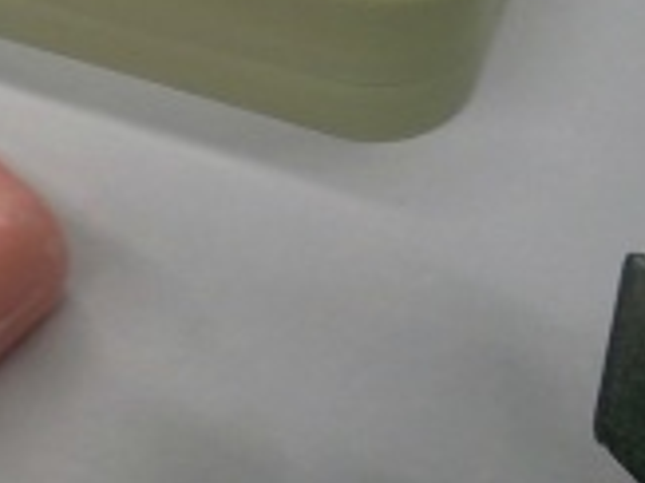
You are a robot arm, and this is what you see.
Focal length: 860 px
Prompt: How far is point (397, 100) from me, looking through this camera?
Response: 15.6 centimeters.

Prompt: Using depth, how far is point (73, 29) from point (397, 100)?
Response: 6.5 centimeters.

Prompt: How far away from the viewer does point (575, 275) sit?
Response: 15.0 centimeters.

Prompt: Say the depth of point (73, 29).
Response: 16.6 centimeters.

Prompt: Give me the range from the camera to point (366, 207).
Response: 15.6 centimeters.

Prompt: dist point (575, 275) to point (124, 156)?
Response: 8.2 centimeters.

